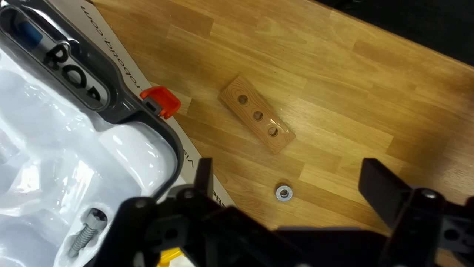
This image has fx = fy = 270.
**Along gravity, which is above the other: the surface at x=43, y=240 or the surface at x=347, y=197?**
The surface at x=43, y=240.

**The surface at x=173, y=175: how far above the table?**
15.1 centimetres.

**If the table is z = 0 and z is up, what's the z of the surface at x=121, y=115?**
16.2 centimetres.

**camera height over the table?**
38.0 centimetres.

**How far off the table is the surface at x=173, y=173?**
14.9 centimetres.

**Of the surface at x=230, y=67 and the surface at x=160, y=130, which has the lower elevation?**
The surface at x=230, y=67.

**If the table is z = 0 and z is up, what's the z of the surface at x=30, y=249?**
14.3 centimetres.

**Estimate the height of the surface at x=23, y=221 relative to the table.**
14.1 centimetres.

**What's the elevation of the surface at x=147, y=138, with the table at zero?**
16.4 centimetres.

